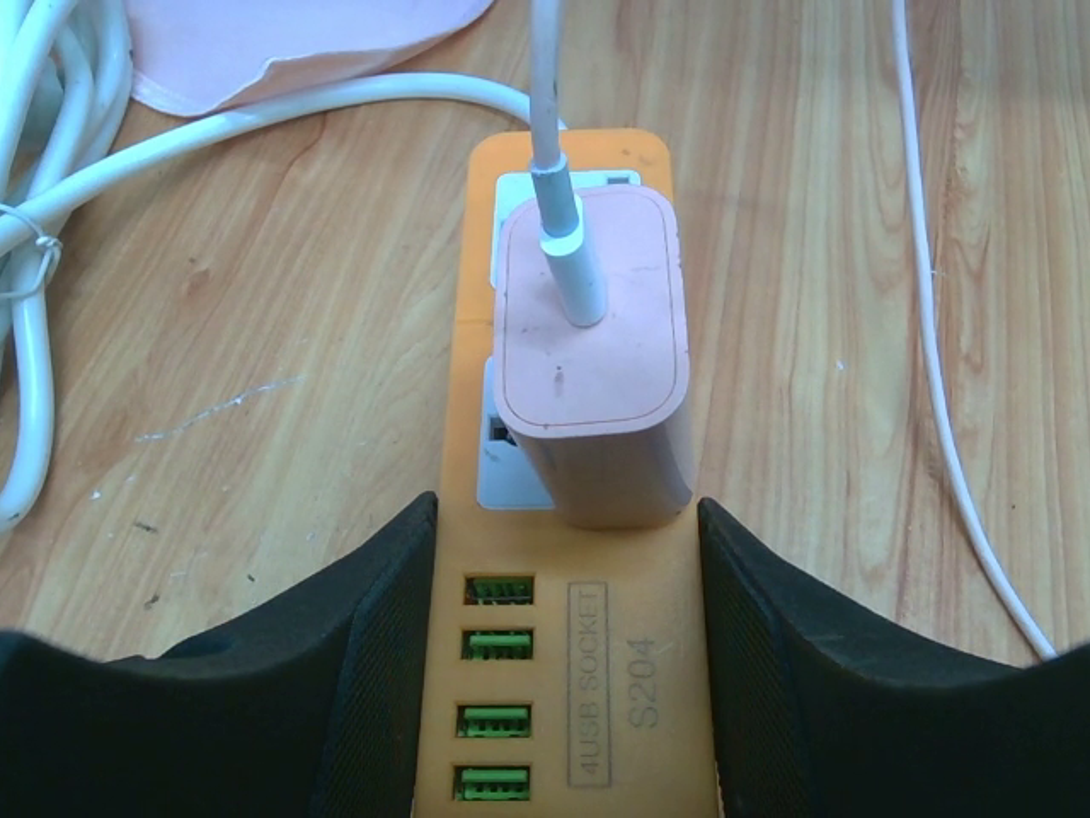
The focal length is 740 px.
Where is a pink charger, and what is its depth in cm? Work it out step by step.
Pixel: (593, 382)
Opposite edges: (496, 362), (686, 352)
Apparent size = √((686 − 496)² + (362 − 352)²) = 190 px
Real size ≈ 2.6 cm
Distance = focal length × real size / apparent size = 740 × 2.6 / 190 = 10.1 cm
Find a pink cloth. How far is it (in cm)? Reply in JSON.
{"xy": [227, 51], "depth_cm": 23.9}
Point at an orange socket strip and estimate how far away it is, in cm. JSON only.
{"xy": [612, 757], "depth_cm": 11.6}
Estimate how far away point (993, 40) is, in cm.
22.8
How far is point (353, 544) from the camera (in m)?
0.17
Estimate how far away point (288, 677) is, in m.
0.06
